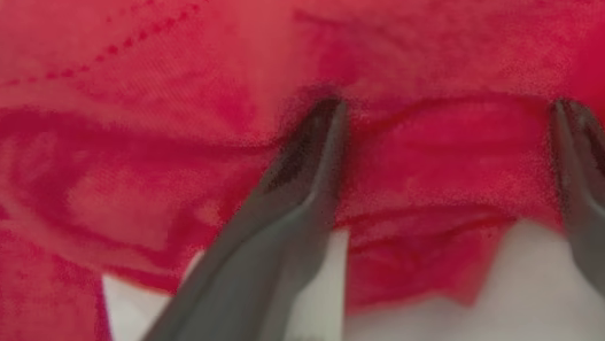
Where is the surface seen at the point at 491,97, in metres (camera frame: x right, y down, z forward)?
(0.034, -0.013, 0.098)

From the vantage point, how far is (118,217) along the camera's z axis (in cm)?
10.4

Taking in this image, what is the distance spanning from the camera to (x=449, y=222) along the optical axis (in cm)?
10.4

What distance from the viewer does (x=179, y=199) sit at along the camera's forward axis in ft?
0.337

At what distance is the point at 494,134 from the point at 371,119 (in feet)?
0.077

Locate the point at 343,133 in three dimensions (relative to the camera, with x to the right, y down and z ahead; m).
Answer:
(0.007, -0.006, 0.100)

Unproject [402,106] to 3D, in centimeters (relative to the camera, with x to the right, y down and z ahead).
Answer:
(1.8, -1.2, 10.2)

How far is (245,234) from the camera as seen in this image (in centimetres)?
7.9

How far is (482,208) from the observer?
101 millimetres

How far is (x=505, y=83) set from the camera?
0.095 metres

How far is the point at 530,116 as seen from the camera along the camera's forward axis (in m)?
0.099

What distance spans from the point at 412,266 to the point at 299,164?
0.031 metres

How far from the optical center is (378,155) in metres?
0.105

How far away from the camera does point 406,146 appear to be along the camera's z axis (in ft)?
0.343
